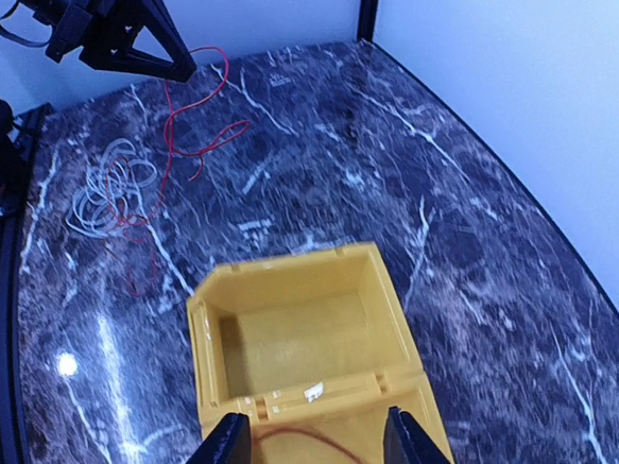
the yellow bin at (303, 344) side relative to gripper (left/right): Left.
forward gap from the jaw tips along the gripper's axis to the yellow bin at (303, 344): 20.3 centimetres.
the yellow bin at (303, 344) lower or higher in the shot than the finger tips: Higher.
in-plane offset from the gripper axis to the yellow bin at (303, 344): Left: 1.4 centimetres, then down: 14.5 centimetres.
